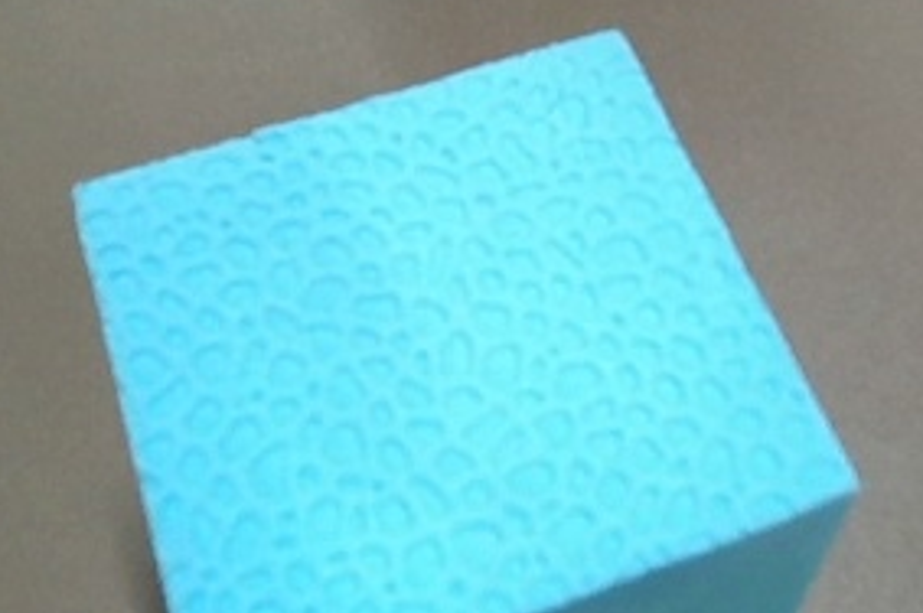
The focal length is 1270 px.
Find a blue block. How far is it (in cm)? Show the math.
Position in the image: (500, 487)
Opposite edges: (151, 533), (783, 345)
Size in pixels = √((783 − 151)² + (533 − 345)²) = 659 px
Physical size ≈ 6.0 cm
Distance = focal length × physical size / size in pixels = 1270 × 6.0 / 659 = 11.6 cm
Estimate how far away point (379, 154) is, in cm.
13.0
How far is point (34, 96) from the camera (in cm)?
21.0
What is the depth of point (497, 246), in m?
0.12
